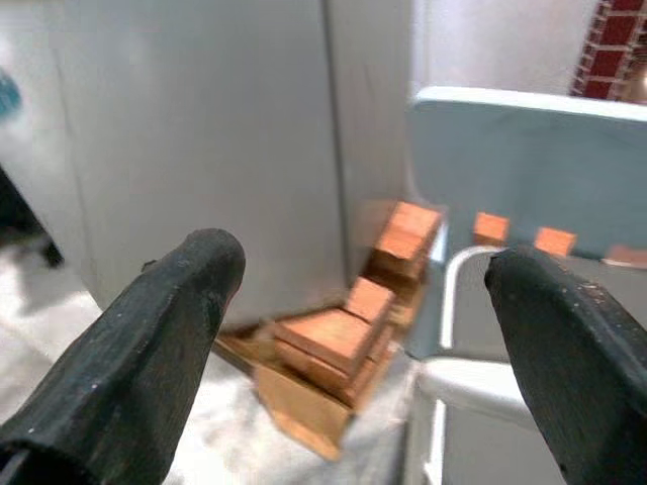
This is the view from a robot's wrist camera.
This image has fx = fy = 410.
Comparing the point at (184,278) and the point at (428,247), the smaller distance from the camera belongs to the point at (184,278).
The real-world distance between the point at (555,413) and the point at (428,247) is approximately 87 cm.
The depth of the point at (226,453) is 76 cm.
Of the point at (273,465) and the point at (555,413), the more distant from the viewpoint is the point at (273,465).
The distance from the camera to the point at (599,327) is 7 cm.
